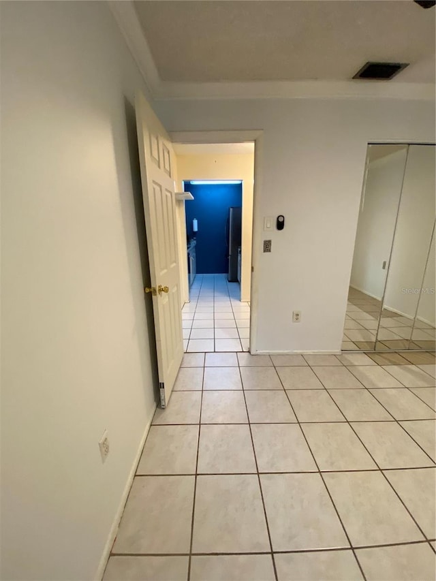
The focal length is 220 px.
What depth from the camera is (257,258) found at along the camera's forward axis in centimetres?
223

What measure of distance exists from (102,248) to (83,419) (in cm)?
71

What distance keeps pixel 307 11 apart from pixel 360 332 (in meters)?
2.72

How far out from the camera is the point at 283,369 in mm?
2271

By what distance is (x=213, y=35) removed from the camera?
1354 millimetres

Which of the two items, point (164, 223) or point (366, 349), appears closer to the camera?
point (164, 223)

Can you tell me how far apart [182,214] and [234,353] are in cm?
249

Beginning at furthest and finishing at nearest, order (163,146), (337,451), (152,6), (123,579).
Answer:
(163,146), (337,451), (152,6), (123,579)

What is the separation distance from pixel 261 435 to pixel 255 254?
152 centimetres

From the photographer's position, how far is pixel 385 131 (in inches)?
79.0

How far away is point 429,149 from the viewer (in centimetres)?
213

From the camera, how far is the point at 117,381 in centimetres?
116

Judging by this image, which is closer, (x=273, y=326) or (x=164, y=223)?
(x=164, y=223)

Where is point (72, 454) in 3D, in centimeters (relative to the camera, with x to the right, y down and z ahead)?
(-52, 58, 80)

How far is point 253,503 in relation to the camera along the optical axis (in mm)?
1180

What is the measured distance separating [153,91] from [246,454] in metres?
2.82

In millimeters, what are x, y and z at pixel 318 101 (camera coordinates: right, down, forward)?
(861, -1623, 1920)

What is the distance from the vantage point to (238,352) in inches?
101

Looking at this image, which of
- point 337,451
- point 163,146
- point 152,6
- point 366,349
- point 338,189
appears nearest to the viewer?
point 152,6

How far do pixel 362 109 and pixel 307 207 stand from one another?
0.90m

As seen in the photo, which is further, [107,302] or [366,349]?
[366,349]

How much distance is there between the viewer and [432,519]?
1110 millimetres

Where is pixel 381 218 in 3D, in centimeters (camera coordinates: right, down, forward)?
(168, -74, 230)
